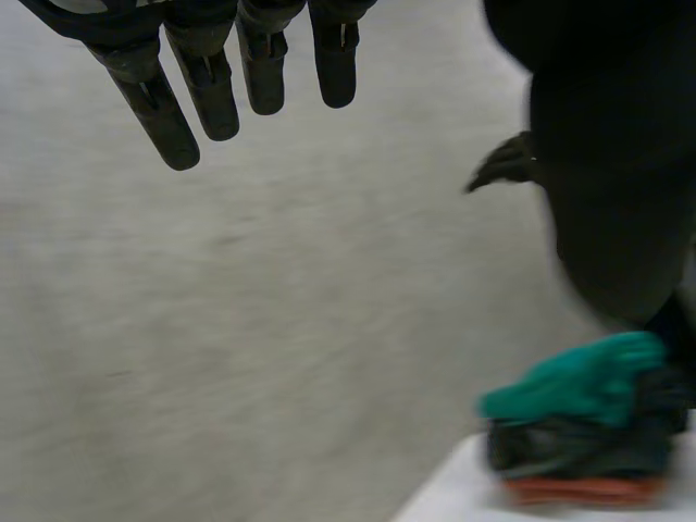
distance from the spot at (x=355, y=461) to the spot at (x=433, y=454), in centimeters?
About 19.7 centimeters.
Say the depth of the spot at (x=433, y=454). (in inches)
About 33.4 inches.
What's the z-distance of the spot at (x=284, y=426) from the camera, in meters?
About 0.682 meters.
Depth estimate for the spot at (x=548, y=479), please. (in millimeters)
About 564 millimeters.
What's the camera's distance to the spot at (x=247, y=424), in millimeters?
About 648 millimeters.
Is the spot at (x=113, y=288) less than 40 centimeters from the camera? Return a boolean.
False
